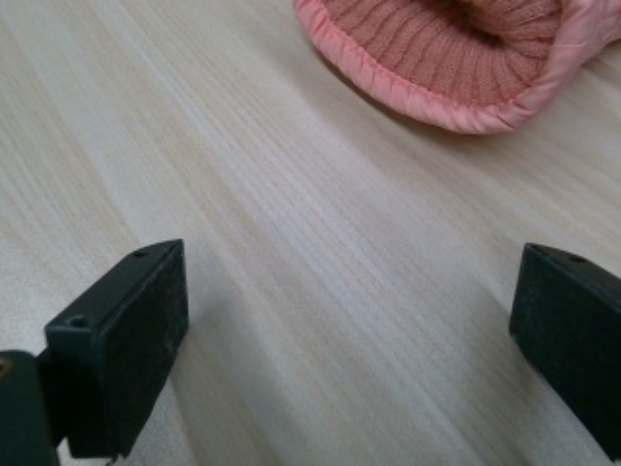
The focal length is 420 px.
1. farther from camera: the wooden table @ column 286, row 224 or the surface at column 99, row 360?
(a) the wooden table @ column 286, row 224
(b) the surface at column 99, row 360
a
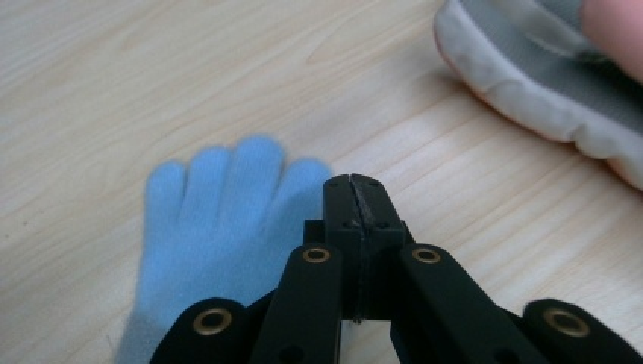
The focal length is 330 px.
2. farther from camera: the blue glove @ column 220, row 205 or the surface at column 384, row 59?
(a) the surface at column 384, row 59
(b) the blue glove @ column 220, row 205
a
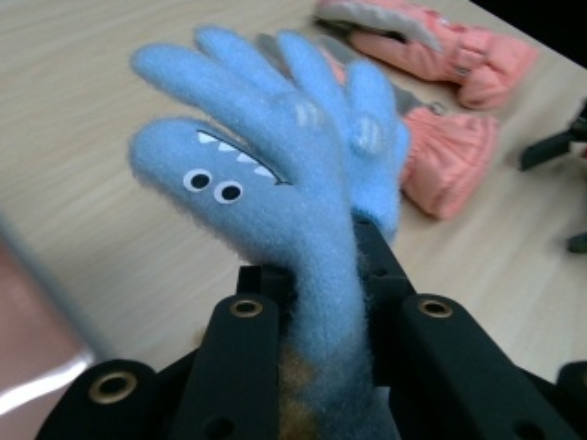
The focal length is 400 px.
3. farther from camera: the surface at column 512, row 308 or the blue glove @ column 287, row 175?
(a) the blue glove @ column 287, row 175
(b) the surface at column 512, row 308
b
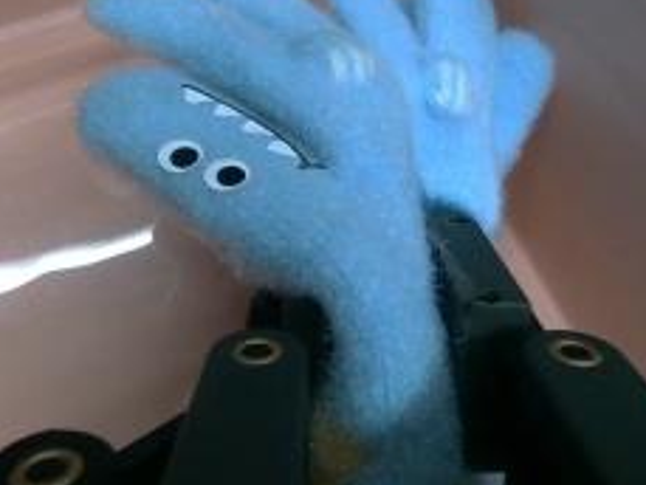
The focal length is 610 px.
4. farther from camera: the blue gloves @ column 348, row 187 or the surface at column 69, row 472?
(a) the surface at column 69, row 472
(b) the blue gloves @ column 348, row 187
b
